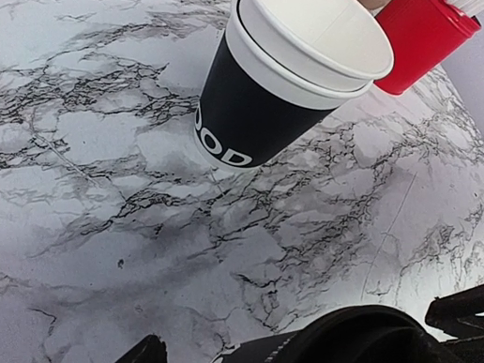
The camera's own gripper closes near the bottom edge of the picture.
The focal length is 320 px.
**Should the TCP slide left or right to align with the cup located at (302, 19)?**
Right

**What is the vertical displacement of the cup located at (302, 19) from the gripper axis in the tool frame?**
Up: 0.109 meters

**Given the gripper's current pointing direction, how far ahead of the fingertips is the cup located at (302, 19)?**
0.144 meters

